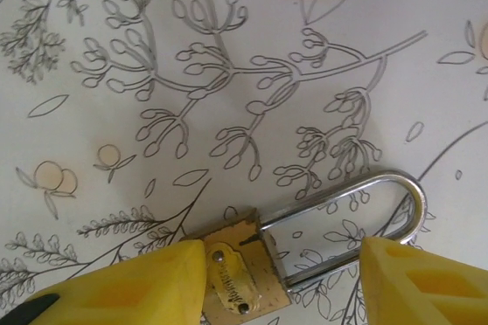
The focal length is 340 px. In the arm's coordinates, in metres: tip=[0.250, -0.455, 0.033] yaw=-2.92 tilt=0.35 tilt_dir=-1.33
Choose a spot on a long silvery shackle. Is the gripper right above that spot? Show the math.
Long silvery shackle: at (411, 200)
Going straight down, the gripper lands at: (280, 235)
Offset right in the image ≈ 0.040 m
Offset up in the image ≈ 0.010 m
Image right, in the arm's axes = (cos(yaw), sin(yaw)) = (cos(-2.92), sin(-2.92)) = (-0.976, -0.220)
Image up, in the arm's axes = (-sin(yaw), cos(yaw)) = (0.220, -0.976)
Move = offset right × image right + offset up × image up = 0.040 × (-0.976, -0.220) + 0.010 × (0.220, -0.976) = (-0.037, -0.019) m
Target = tip + move = (0.250, -0.455) + (-0.037, -0.019) = (0.213, -0.474) m
Length of the move = √((-0.037)² + (-0.019)²) = 0.042 m
Lined up (within 0.02 m)? 0.042 ≥ 0.02, so no
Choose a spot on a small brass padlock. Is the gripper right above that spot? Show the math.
Small brass padlock: at (240, 274)
Going straight down, the gripper lands at: (280, 235)
Offset right in the image ≈ -0.013 m
Offset up in the image ≈ -0.010 m
Image right, in the arm's axes = (cos(yaw), sin(yaw)) = (cos(-2.92), sin(-2.92)) = (-0.976, -0.220)
Image up, in the arm's axes = (-sin(yaw), cos(yaw)) = (0.220, -0.976)
Move = offset right × image right + offset up × image up = -0.013 × (-0.976, -0.220) + (-0.010) × (0.220, -0.976) = (0.010, 0.013) m
Target = tip + move = (0.250, -0.455) + (0.010, 0.013) = (0.260, -0.442) m
Length of the move = √(0.010² + 0.013²) = 0.016 m
Lined up (within 0.02 m)? 0.016 < 0.02, so yes
